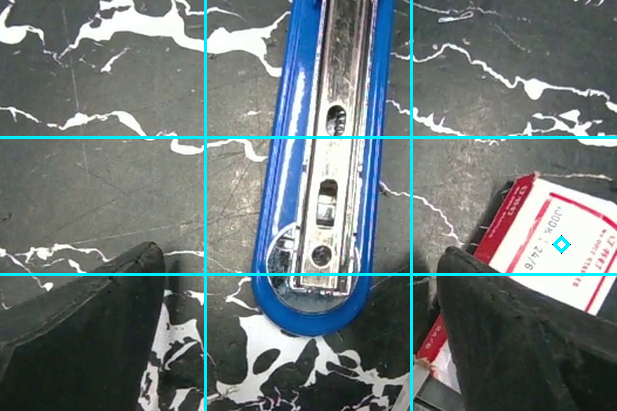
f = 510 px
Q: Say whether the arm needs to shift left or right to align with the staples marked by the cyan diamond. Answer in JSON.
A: {"answer": "right"}
